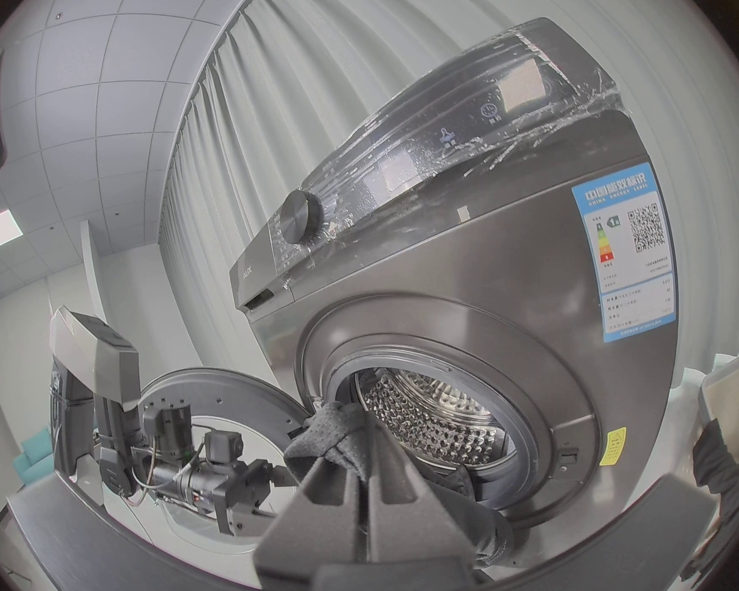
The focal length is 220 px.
Is the distance from the camera to pixel [275, 404] smaller than the distance from the camera to pixel [343, 251]? (Y/N) Answer: N
What depth would a depth sensor at the camera report for pixel [318, 175]? Tell me briefly. Answer: The depth is 21.8 cm.
Determine whether pixel [324, 174] is positioned at a distance of less than 30 cm from the camera. (Y/N) Answer: Y
How far into the scene is pixel [433, 335], counting from the camera? Tell me briefly. Answer: Roughly 21.0 cm from the viewpoint.
Check which of pixel [381, 118] and pixel [407, 334] is farther from the camera. Tell me briefly. Answer: That's pixel [407, 334].
Could you tell me how far apart pixel [324, 174] and pixel [433, 335] really are? Tell me briefly. Answer: Best guess: 19.7 cm.
